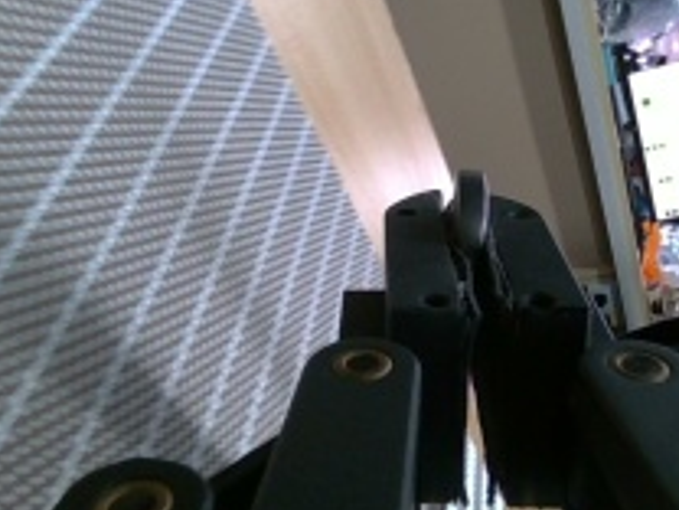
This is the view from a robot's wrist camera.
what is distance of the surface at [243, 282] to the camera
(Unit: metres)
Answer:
Depth: 0.152 metres.
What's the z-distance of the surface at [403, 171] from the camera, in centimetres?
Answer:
I'd say 27.5 centimetres.
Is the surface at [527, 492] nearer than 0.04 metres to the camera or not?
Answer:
No
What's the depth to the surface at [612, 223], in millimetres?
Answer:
Approximately 1758 millimetres.
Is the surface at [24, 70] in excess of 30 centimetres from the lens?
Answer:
No
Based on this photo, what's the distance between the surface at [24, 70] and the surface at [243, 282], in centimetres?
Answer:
Close to 6.2 centimetres.
